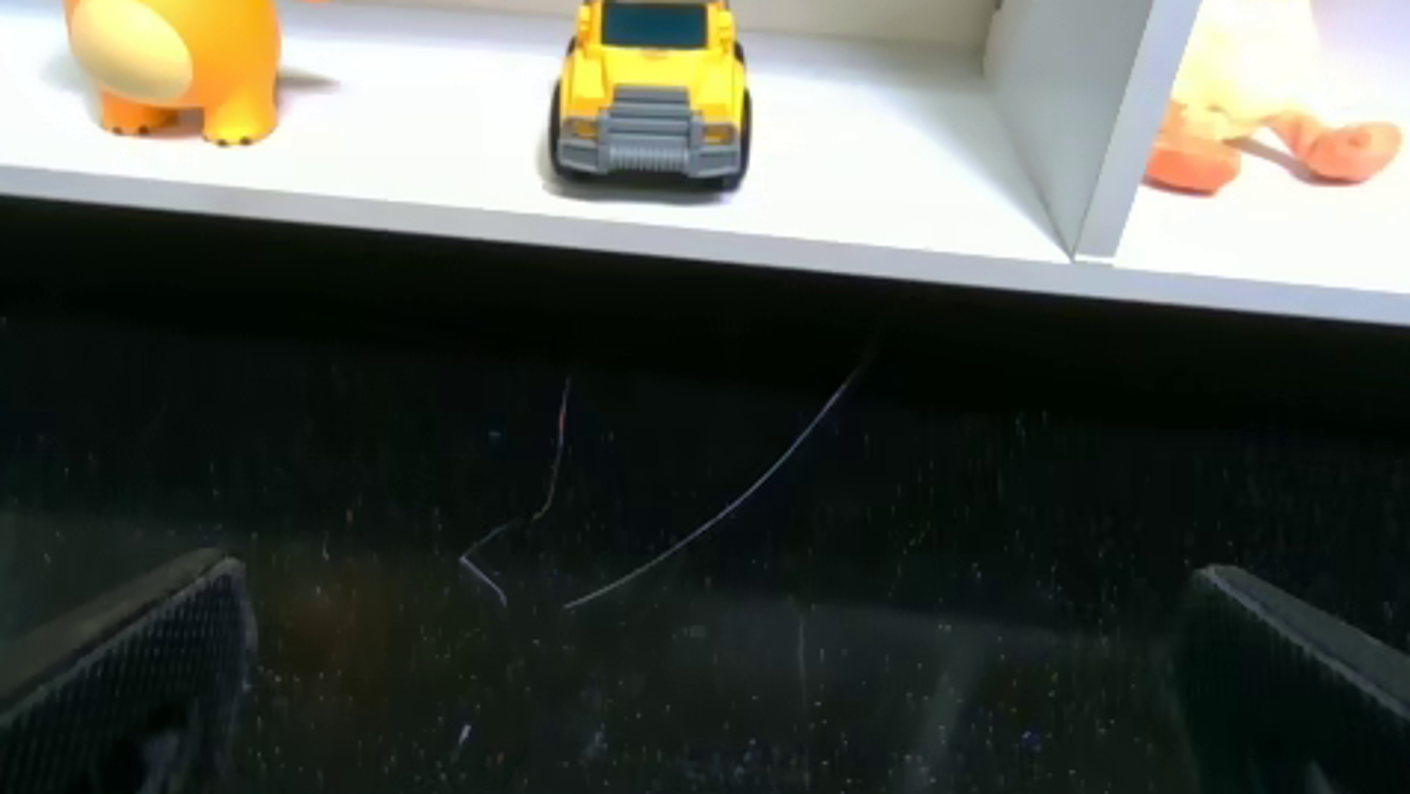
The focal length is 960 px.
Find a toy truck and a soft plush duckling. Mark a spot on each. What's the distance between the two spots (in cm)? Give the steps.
Toy truck: pixel (650, 119), depth ≈ 28.7 cm
Soft plush duckling: pixel (1248, 72), depth ≈ 33.2 cm
Gap across the image ≈ 21.0 cm
Depth gap = 33.2 - 28.7 = 4.5 cm
Straight-line distance = sqrt(gap across the image^2 + depth gap^2) = sqrt(21.0^2 + 4.5^2) = 21.5 cm
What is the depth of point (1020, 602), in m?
0.298
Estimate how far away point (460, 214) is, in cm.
30.5
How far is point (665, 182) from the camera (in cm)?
31.5
